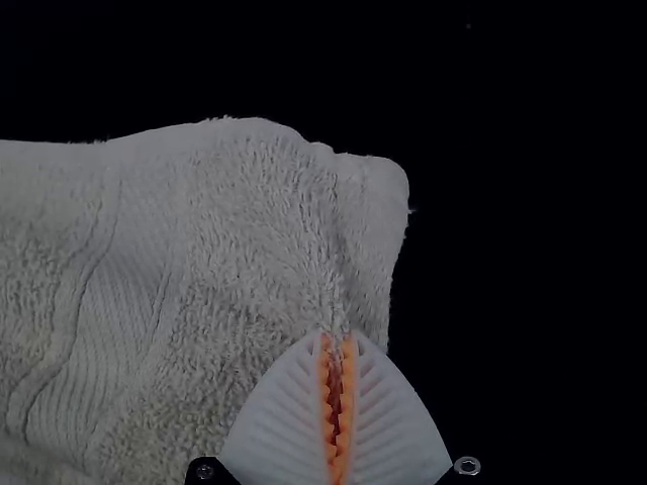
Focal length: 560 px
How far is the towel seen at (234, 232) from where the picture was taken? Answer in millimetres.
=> Close to 162 millimetres.
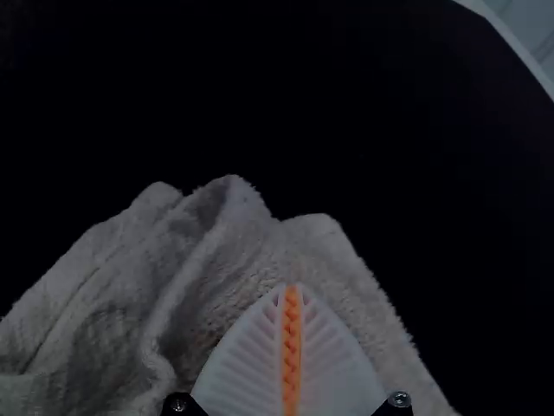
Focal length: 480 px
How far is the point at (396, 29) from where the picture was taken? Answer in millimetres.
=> Close to 398 millimetres.
